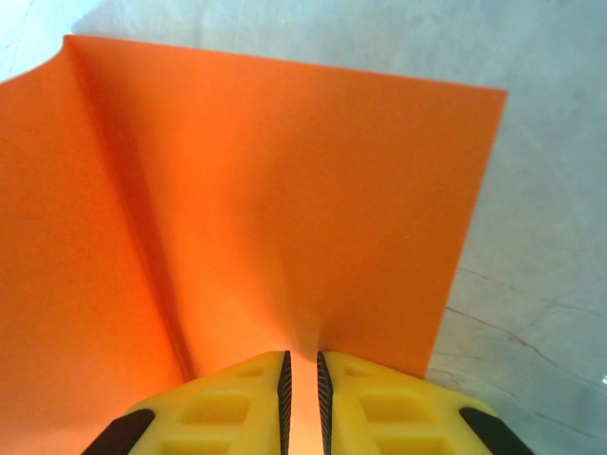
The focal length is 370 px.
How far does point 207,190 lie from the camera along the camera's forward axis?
0.08 metres

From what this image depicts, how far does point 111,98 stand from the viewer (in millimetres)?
82

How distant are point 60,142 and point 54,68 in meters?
0.01

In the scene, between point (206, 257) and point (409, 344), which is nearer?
point (409, 344)

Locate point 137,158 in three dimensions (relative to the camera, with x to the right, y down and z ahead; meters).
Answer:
(-0.038, -0.016, 0.087)

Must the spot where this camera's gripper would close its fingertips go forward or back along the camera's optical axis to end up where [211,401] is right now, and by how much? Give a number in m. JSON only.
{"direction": "back", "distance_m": 0.024}

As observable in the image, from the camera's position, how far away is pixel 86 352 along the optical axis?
93mm

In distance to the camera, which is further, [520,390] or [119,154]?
[119,154]

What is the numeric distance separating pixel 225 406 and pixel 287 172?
0.146ft

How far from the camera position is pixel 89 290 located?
0.09 metres

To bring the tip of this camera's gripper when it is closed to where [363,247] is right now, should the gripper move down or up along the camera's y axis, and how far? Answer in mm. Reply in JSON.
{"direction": "up", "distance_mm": 32}

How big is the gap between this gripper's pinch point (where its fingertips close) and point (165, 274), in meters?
0.05

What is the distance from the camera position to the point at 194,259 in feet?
0.31

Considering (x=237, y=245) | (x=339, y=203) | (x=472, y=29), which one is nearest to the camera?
(x=472, y=29)

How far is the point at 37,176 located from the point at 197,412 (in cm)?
5.9

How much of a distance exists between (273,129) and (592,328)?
54 mm

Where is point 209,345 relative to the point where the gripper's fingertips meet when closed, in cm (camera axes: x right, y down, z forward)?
(-2.8, 0.0, 1.8)

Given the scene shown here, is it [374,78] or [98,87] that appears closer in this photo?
[374,78]

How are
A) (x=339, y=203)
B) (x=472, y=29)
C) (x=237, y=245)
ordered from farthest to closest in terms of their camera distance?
1. (x=237, y=245)
2. (x=339, y=203)
3. (x=472, y=29)

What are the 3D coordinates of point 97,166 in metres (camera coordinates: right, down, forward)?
(-0.048, -0.015, 0.089)

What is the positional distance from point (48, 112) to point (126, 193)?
0.03m

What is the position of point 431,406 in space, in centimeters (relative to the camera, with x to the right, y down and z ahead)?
(2.2, 3.0, 6.3)

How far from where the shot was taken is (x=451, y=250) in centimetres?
5.5

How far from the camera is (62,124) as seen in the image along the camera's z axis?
8.1cm

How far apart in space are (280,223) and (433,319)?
1.28 inches

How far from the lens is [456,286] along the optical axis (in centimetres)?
5.9

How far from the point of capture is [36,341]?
3.24 inches
